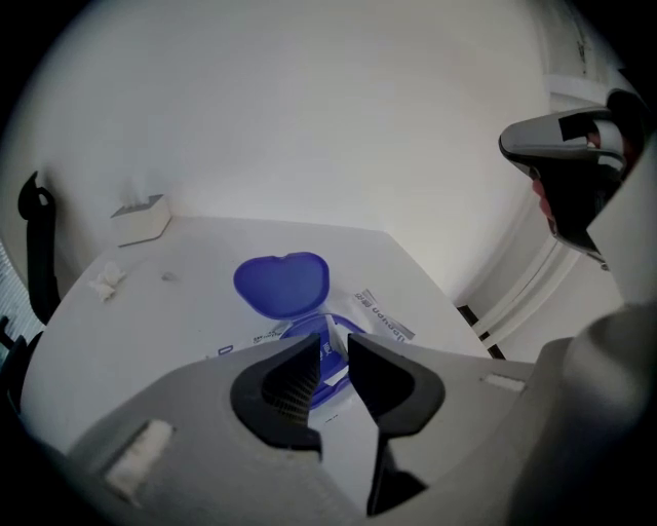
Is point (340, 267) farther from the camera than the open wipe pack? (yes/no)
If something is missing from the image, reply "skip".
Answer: Yes.
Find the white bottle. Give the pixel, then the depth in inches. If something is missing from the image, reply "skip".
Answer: skip
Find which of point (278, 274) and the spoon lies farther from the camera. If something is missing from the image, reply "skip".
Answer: skip
